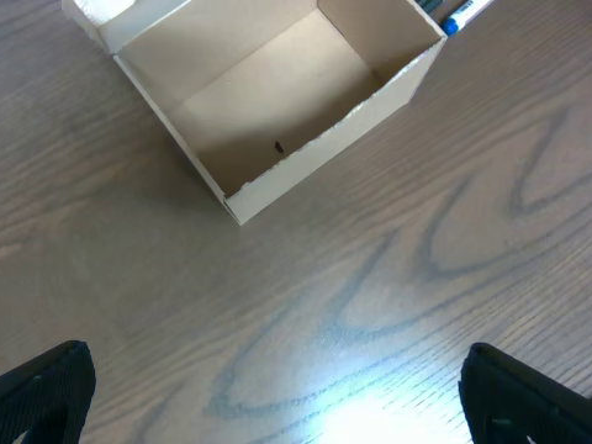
Q: Estimate how far from the lens the point at (273, 424) is. Answer in a sentence.
A: It's roughly 32.6 cm from the lens.
Q: Estimate how far from the lens the point at (357, 22) is. Answer in a sentence.
A: It's roughly 34.9 cm from the lens.
Q: Estimate how far from the lens the point at (215, 238) is. Answer in a sentence.
A: It's roughly 35.3 cm from the lens.
Q: Estimate how far from the lens the point at (184, 228) is. Answer in a sentence.
A: It's roughly 35.4 cm from the lens.
Q: Estimate how far from the lens the point at (25, 422) is. Answer in a sentence.
A: It's roughly 6.9 cm from the lens.
Q: Estimate how far from the lens the point at (230, 339) is. Answer in a sentence.
A: It's roughly 33.7 cm from the lens.
